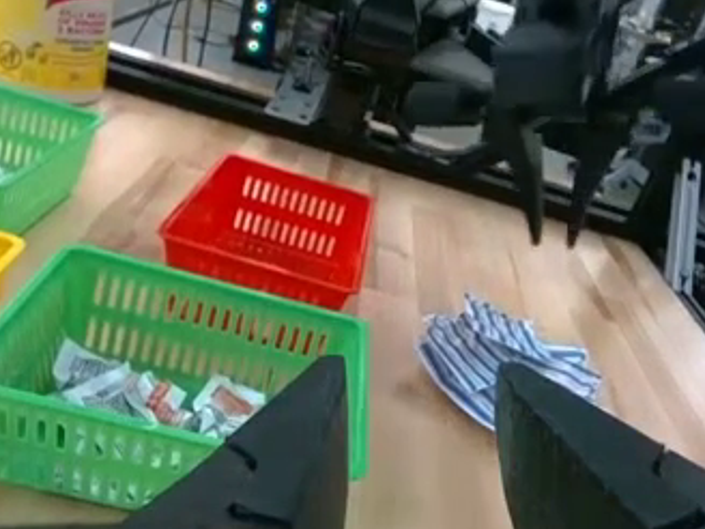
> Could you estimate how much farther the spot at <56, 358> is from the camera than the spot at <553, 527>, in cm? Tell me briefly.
Just about 25.9 cm.
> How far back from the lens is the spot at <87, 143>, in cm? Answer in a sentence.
The spot at <87, 143> sits about 50.7 cm away.
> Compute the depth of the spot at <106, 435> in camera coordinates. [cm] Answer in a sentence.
It's 26.5 cm away.
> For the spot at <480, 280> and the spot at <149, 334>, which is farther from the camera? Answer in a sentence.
My answer is the spot at <480, 280>.
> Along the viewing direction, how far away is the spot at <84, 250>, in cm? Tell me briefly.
Roughly 35.2 cm from the viewpoint.
